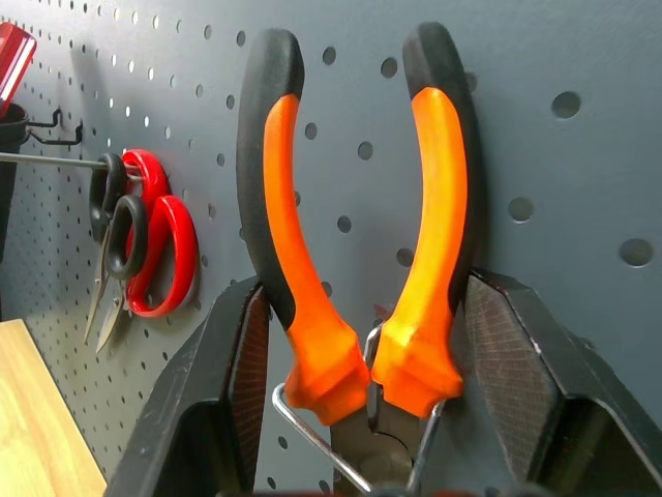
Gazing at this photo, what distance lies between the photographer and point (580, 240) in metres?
0.093

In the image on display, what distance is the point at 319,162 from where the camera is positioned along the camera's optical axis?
0.456 ft

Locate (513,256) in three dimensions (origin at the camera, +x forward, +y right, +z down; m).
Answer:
(0.101, 0.047, 0.002)

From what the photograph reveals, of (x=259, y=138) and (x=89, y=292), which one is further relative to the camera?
(x=89, y=292)

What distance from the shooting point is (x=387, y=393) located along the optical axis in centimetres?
9.2

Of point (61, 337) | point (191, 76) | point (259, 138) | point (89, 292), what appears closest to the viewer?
point (259, 138)

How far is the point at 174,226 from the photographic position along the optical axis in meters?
0.187

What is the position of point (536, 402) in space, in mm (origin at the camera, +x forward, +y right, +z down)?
(66, 34, 25)

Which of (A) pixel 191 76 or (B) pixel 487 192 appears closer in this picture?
(B) pixel 487 192

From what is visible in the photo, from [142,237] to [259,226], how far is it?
13.2 centimetres

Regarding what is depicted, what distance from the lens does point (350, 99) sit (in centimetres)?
12.8

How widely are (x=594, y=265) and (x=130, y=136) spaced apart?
22.7 cm

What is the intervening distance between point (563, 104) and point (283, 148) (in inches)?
2.52

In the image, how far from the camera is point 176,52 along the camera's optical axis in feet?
0.614

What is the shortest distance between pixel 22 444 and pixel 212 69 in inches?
13.16

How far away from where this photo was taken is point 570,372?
0.206 feet

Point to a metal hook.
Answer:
[310, 434]

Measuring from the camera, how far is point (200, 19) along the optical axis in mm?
172
